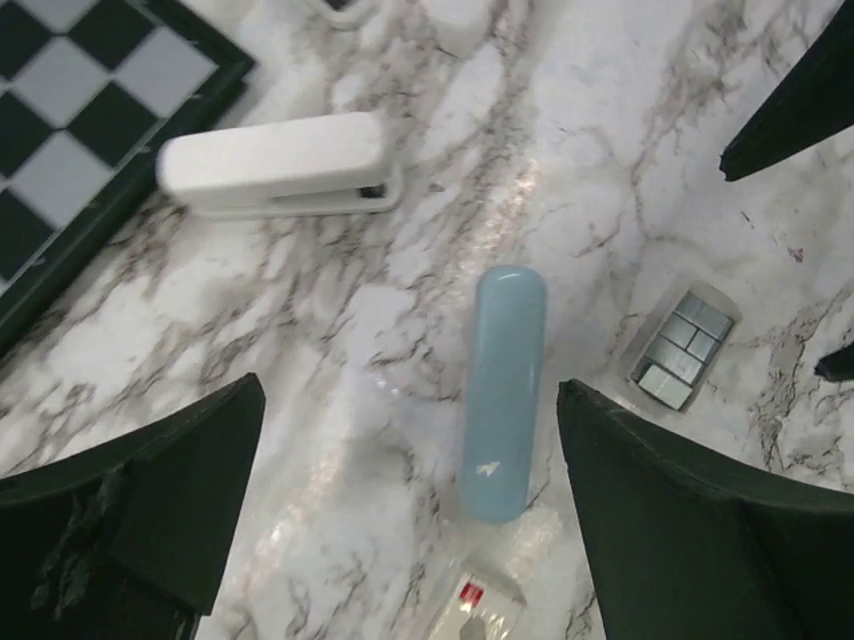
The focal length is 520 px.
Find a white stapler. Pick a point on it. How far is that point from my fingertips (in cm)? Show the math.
Where the fingertips would meet: pixel (408, 392), depth ≈ 14.9 cm
White stapler: pixel (324, 166), depth ≈ 21.6 cm
Forward = object depth - fingertip depth = 21.6 - 14.9 = 6.7 cm
Right of the fingertips ≈ -3.7 cm
Down from the fingertips ≈ -8.5 cm
Total distance = √(forward² + right² + down²) = √(6.7² + (-3.7)² + (-8.5)²) = 11.4 cm
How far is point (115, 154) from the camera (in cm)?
24.7
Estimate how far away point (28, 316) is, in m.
0.245
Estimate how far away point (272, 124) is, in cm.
22.2
